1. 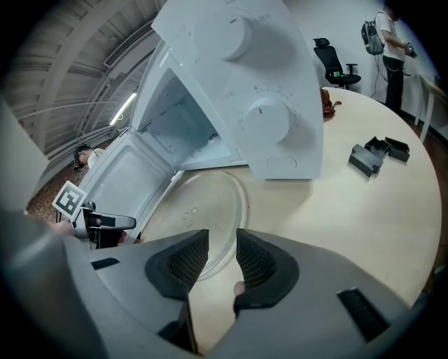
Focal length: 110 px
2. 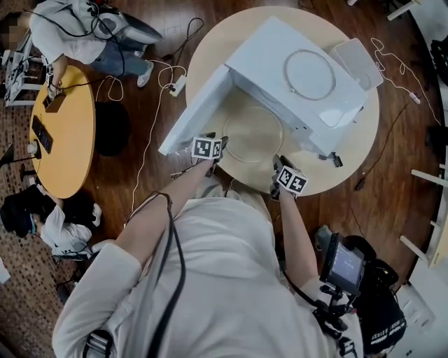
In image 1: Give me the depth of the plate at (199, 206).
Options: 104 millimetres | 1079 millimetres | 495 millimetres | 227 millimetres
227 millimetres
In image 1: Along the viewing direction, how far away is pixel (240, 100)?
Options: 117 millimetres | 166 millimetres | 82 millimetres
82 millimetres
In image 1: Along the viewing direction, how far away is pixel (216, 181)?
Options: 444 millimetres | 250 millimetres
250 millimetres
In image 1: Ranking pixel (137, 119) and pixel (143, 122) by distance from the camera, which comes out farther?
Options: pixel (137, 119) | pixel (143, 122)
pixel (143, 122)
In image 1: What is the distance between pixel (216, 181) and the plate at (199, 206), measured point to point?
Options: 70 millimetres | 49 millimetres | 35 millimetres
70 millimetres
